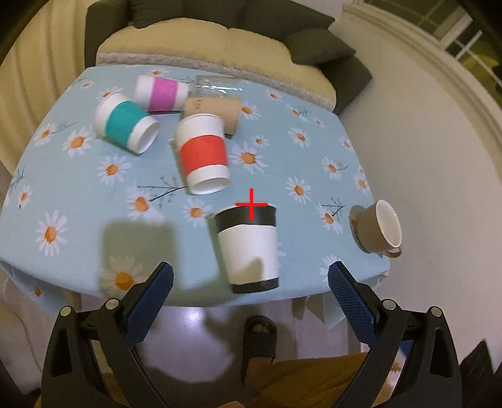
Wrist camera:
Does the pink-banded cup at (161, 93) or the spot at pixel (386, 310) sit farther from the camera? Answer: the pink-banded cup at (161, 93)
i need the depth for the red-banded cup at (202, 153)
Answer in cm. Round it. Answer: approximately 22 centimetres
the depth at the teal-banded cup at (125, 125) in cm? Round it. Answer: approximately 20 centimetres
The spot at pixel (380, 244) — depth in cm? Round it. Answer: approximately 29 centimetres
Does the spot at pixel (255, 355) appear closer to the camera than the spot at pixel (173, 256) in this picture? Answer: no
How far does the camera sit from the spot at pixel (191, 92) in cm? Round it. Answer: approximately 27 centimetres
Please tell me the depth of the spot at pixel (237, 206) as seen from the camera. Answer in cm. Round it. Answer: approximately 20 centimetres
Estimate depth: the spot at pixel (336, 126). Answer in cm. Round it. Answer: approximately 52 centimetres
